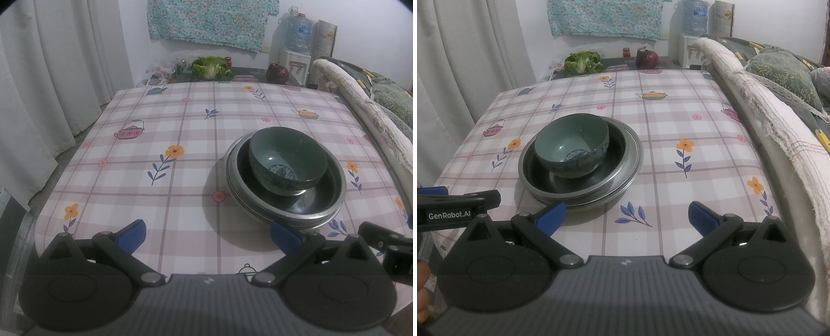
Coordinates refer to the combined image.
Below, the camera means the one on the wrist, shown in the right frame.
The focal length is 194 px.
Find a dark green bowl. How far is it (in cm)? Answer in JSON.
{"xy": [572, 144], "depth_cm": 32.4}
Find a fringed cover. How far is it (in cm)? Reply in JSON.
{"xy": [779, 124], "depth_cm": 30.3}
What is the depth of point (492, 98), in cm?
136.6
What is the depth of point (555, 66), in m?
1.85
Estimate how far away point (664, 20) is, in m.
1.67
